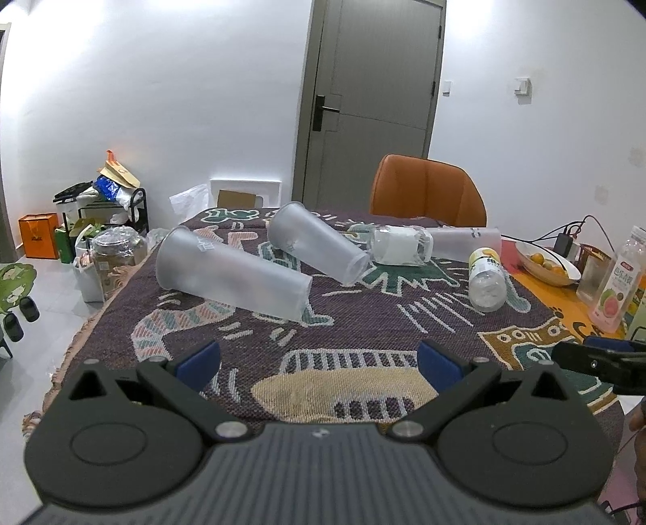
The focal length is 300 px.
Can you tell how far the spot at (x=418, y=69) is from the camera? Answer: around 60.4 in
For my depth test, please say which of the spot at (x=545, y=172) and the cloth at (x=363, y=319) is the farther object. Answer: the spot at (x=545, y=172)
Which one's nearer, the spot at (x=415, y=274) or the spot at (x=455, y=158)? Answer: the spot at (x=415, y=274)
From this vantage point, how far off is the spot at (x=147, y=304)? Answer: around 12.9 in
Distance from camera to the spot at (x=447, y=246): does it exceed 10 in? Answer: yes
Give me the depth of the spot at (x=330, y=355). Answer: around 11.9 in
